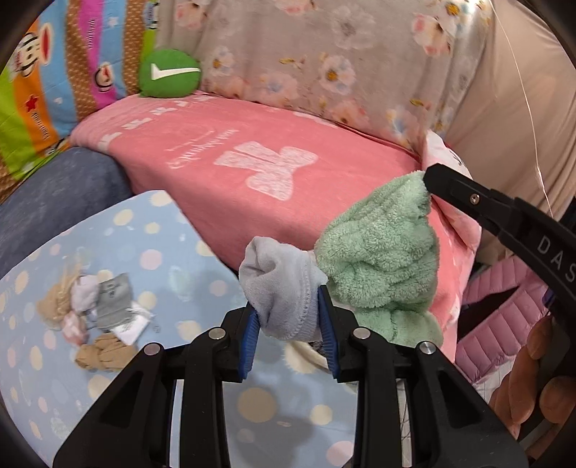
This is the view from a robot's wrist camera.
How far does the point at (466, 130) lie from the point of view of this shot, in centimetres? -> Approximately 63.1 centimetres.
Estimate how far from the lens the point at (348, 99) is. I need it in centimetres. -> The camera is 80.7 centimetres from the point at (348, 99).
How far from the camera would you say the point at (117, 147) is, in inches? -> I'd estimate 20.4 inches.
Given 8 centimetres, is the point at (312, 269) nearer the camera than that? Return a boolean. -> False
